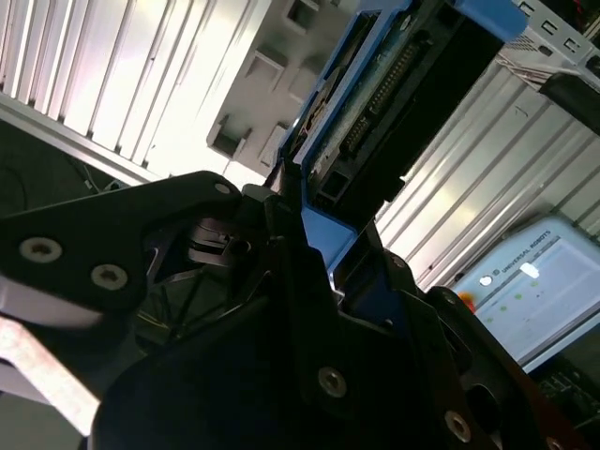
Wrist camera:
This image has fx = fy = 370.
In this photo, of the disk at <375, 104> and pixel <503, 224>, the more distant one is pixel <503, 224>.
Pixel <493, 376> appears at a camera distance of 9.7 cm.
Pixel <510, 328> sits 57.6 cm from the camera.
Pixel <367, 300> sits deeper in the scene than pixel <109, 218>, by 3.8 cm.
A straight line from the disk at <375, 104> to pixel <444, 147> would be 40.7 cm long.
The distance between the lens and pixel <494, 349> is 10.2 cm.
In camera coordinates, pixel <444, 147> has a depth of 48.1 cm.
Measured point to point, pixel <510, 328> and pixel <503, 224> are 17.3 cm apart.
